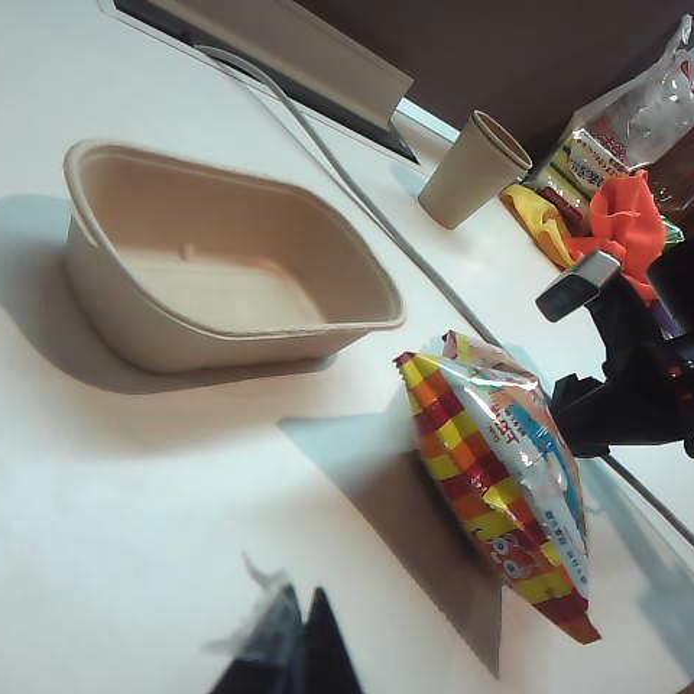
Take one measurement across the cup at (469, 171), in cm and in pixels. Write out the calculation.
True size ~ 11.5 cm
Edges: (428, 212), (508, 133)
Size in the image = sqrt((508 - 428)**2 + (212 - 133)**2) = 112 px
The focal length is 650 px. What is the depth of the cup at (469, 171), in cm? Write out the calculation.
Distance from the camera = focal length * true size / size in the image = 650 * 11.5 / 112 = 66.7 cm
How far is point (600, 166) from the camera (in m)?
0.934
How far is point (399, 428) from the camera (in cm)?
38.2
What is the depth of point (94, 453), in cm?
24.3
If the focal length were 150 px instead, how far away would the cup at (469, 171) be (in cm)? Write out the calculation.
Distance from the camera = focal length * true size / size in the image = 150 * 11.5 / 112 = 15.4 cm
